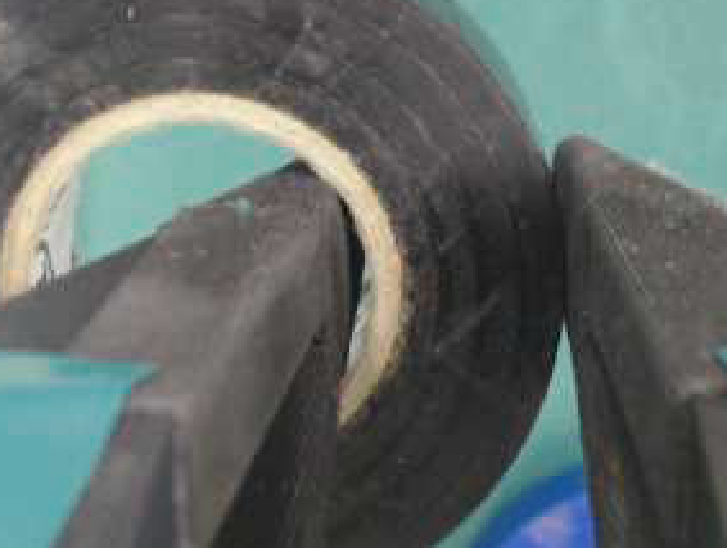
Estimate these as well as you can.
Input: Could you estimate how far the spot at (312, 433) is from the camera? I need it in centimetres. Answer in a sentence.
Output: The distance between the lens and the spot at (312, 433) is 13.0 centimetres.
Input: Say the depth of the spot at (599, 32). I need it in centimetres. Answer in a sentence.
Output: From the lens, the spot at (599, 32) is about 30.0 centimetres away.
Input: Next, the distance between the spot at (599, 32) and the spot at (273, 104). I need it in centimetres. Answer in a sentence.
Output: The spot at (599, 32) and the spot at (273, 104) sit about 16.9 centimetres from each other.
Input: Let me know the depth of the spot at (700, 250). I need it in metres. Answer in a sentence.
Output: The spot at (700, 250) sits 0.118 metres from the camera.
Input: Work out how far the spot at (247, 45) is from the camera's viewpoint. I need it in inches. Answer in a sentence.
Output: The camera sees the spot at (247, 45) at a depth of 5.5 inches.
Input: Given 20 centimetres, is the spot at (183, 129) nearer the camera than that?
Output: no
